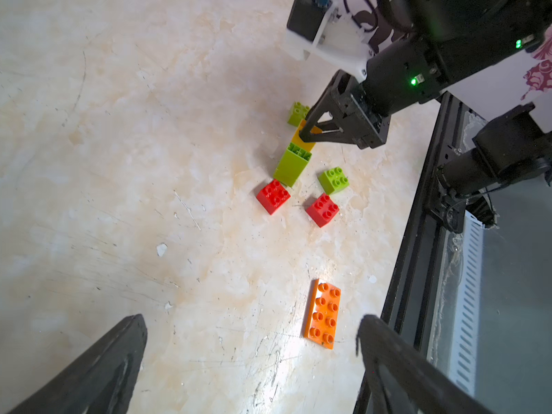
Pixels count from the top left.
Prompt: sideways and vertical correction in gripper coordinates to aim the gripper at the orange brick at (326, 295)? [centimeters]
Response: You'd move 9.5 cm to the right and 13.3 cm down.

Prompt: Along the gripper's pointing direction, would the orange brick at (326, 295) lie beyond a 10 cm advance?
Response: yes

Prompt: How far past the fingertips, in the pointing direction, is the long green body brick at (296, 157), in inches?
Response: Still 8.6 in.

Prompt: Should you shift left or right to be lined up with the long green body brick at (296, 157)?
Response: The answer is right.

